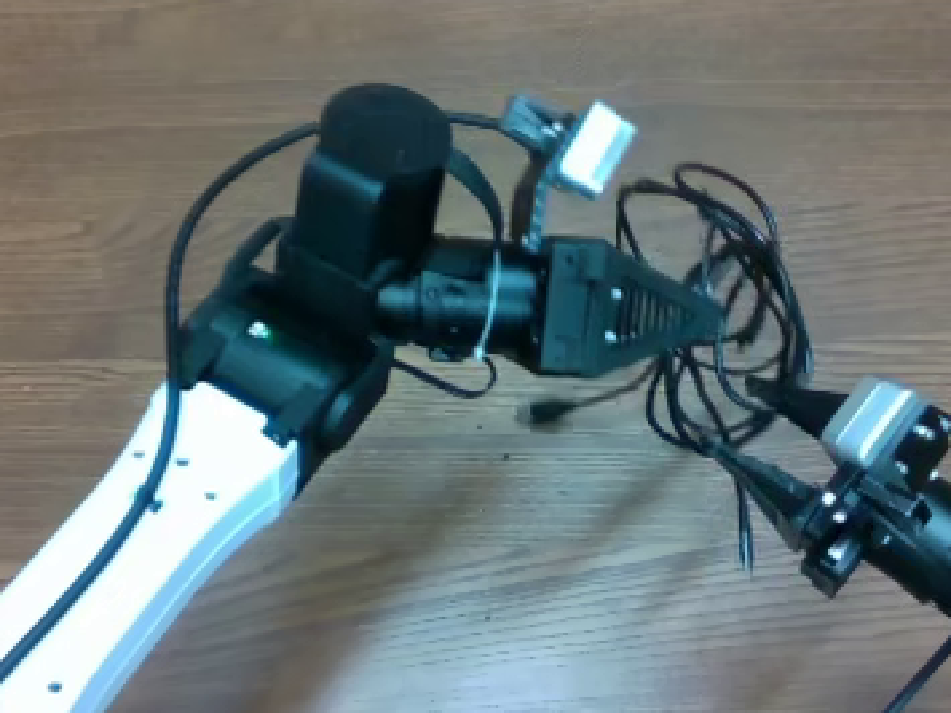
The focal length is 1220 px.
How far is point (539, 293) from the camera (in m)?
0.573
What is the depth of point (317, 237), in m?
0.522
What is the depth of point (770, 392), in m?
0.652
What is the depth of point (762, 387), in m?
0.657
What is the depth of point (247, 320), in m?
0.527
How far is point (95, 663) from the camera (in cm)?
43.8
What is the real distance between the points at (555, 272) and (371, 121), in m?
0.108
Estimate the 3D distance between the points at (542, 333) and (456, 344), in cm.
4.8
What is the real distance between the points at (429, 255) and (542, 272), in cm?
5.3
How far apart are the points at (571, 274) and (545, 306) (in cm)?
1.9
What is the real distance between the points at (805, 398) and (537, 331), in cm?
16.3
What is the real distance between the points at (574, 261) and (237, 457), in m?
0.178
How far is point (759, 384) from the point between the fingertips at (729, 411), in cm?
2.2
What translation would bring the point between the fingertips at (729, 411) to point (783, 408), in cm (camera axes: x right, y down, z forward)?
2.9, -0.2, -0.2
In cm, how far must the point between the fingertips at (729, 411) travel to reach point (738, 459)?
3.5
